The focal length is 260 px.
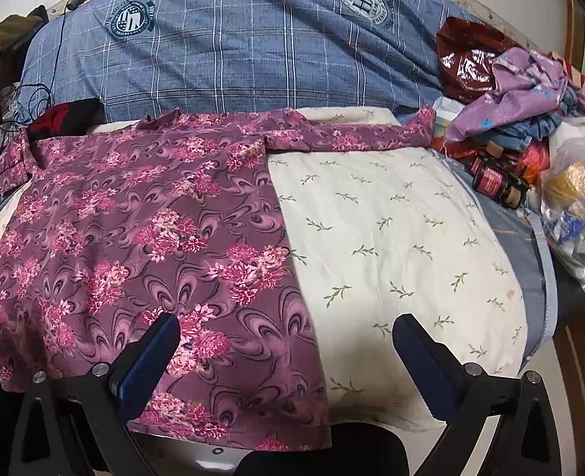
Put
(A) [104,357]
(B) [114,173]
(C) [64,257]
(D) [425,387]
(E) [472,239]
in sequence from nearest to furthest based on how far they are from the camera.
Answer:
1. (D) [425,387]
2. (A) [104,357]
3. (C) [64,257]
4. (E) [472,239]
5. (B) [114,173]

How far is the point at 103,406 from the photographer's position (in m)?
0.046

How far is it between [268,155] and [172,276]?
0.701 feet

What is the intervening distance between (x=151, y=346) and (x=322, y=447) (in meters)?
0.141

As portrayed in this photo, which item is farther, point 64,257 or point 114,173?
point 114,173

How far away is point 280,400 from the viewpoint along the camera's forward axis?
0.507 feet

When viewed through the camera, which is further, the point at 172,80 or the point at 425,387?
the point at 172,80

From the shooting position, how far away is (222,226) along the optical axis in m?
0.237

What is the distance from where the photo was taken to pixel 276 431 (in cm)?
14.4

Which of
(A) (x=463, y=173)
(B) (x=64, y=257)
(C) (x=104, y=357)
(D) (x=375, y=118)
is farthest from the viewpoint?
(D) (x=375, y=118)

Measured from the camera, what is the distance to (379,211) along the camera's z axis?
0.862 feet

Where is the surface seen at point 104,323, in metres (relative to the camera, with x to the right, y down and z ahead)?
(-0.162, 0.075, 0.169)

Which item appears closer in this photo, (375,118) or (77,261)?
(77,261)

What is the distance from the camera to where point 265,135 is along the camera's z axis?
32.2cm

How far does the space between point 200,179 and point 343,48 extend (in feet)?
1.508

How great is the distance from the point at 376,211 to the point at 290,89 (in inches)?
15.29

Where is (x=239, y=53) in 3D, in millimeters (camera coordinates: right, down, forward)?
(-111, -402, 442)

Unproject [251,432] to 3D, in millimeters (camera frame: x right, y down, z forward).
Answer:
(-28, 141, 145)

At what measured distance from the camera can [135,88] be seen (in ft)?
1.448

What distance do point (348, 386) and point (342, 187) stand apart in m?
0.212

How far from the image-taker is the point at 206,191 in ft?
0.866

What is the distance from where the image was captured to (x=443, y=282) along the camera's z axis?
0.665 ft

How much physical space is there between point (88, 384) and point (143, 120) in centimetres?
55.6
